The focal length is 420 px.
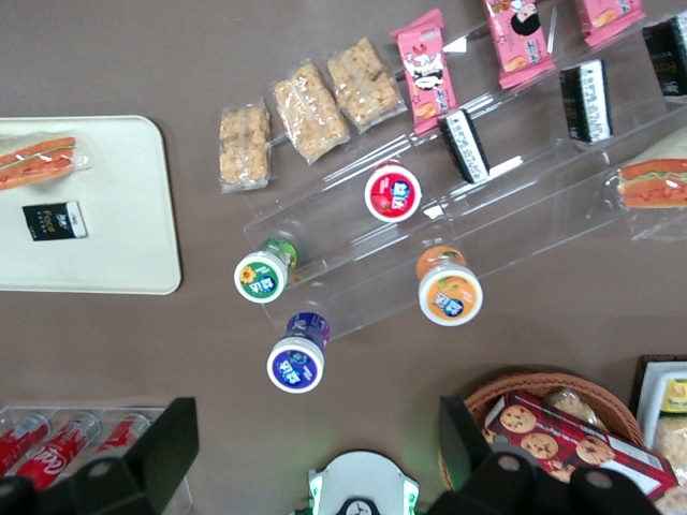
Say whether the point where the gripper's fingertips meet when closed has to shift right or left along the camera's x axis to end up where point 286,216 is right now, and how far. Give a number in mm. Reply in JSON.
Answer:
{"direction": "left", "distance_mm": 81}

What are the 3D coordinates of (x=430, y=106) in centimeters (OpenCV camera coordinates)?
(9.6, -17.6, 48.0)

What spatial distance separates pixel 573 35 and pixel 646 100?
123mm

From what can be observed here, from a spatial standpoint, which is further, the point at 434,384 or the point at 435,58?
the point at 434,384

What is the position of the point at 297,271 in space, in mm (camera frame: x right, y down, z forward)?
(-76, 21, 628)

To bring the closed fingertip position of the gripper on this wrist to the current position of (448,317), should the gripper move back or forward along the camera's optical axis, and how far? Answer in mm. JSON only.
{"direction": "forward", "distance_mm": 221}

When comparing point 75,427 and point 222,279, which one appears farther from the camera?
point 75,427

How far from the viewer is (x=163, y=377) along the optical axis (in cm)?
70.7

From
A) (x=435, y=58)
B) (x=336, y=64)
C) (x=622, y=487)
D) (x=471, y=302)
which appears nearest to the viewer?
(x=622, y=487)

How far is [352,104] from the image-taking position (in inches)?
19.69

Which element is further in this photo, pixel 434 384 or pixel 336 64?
pixel 434 384

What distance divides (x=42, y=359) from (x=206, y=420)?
309mm

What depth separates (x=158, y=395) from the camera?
0.720 m

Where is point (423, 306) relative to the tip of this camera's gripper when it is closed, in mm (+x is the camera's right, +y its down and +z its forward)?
(78, -9, 222)

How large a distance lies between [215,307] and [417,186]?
405mm

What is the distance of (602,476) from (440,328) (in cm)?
55.3

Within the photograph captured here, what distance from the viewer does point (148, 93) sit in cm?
57.1

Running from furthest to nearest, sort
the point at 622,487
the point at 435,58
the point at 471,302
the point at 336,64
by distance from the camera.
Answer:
the point at 336,64 > the point at 435,58 > the point at 471,302 > the point at 622,487

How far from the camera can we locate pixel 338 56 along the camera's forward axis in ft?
1.684

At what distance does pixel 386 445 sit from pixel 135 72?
0.694 metres

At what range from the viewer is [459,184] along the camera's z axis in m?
0.563

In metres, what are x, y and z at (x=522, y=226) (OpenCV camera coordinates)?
(0.242, -0.043, 0.574)

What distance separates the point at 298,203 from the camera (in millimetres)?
596

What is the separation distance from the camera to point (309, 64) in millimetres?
517

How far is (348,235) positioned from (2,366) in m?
0.672

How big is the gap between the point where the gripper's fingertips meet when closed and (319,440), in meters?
0.620

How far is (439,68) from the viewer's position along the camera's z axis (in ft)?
1.524
